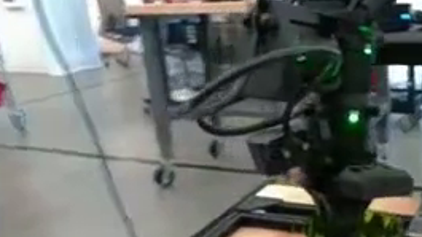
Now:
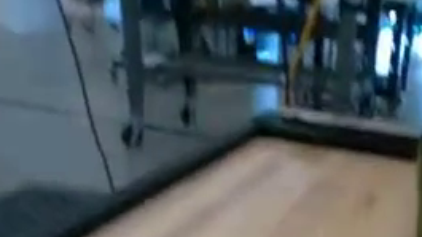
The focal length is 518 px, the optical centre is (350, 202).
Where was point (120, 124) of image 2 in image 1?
[152, 167]
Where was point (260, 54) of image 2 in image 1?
hidden
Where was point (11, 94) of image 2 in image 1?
[55, 142]
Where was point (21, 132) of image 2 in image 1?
[65, 181]
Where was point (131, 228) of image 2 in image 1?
out of view
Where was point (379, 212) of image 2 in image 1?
out of view
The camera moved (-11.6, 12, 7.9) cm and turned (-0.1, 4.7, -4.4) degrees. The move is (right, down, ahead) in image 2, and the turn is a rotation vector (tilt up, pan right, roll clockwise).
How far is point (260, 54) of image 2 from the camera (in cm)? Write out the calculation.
Same point in image 1: hidden, so can't triangulate
Estimated depth ~ 342.0 cm
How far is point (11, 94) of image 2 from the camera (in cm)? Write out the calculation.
Same point in image 1: (55, 142)
Lens distortion: small
Corrected for the turn = (55, 142) rotated by (0.1, -4.7, 4.4) degrees = (2, 113)
Shift in y = 113 - 94 = 19 px
Pixels from centre = 113 - 202 = -89 px
Depth = (focal length * move down - pixels from centre * move ahead) / shift = (518 * 12 - (-89) * 7.9) / 19 = (6216 - (-703.1)) / 19 = 6919.1 / 19 = 364.2 cm
